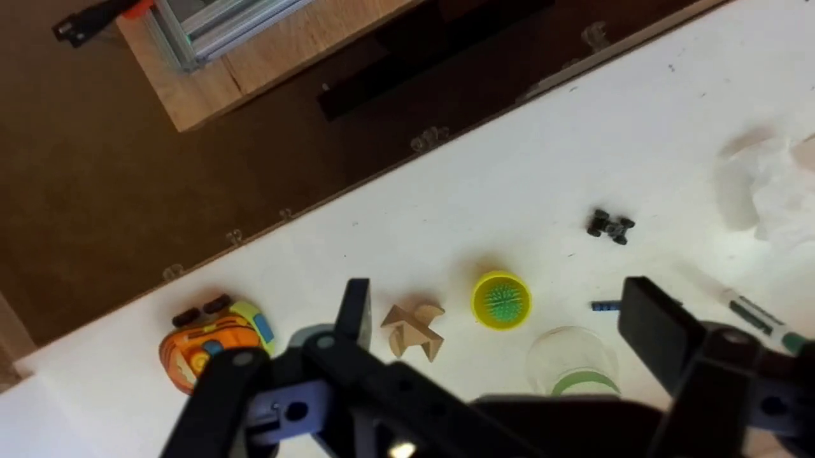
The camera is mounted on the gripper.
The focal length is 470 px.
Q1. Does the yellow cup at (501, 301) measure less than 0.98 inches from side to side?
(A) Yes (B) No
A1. B

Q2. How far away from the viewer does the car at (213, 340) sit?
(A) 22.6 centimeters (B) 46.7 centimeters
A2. B

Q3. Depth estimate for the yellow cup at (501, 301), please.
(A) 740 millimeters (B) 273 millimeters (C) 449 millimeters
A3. C

